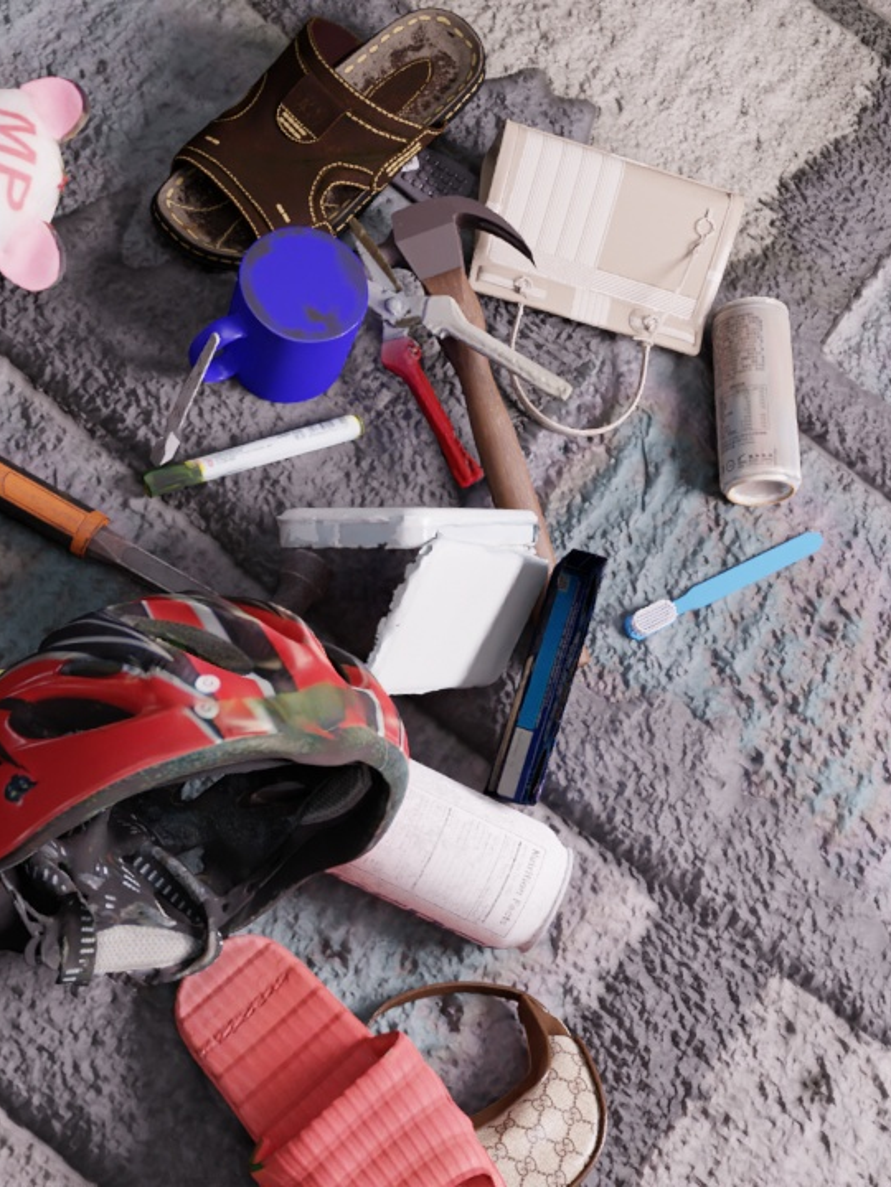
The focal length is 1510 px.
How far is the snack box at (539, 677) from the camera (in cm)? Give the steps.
Edges: (584, 551), (509, 802)
Actual size across the view: about 15.5 cm
Size in pixels = sqrt((584 - 509)^2 + (802 - 551)^2) = 262 px
Distance = focal length * actual size / size in pixels = 1510 * 15.5 / 262 = 89.3 cm
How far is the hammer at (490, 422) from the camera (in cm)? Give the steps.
Edges: (419, 199), (556, 562)
Actual size across the view: about 25.0 cm
Size in pixels = sqrt((556 - 419)^2 + (562 - 199)^2) = 388 px
Distance = focal length * actual size / size in pixels = 1510 * 25.0 / 388 = 97.3 cm
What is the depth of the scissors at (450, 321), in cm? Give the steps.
Edges: (355, 218), (475, 485)
Actual size across the view: about 18.7 cm
Size in pixels = sqrt((475 - 355)^2 + (485 - 218)^2) = 293 px
Distance = focal length * actual size / size in pixels = 1510 * 18.7 / 293 = 96.4 cm
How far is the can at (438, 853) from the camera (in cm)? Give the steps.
Edges: (389, 824), (559, 907)
Actual size across the view: about 10.8 cm
Size in pixels = sqrt((559 - 389)^2 + (907 - 824)^2) = 189 px
Distance = focal length * actual size / size in pixels = 1510 * 10.8 / 189 = 86.3 cm
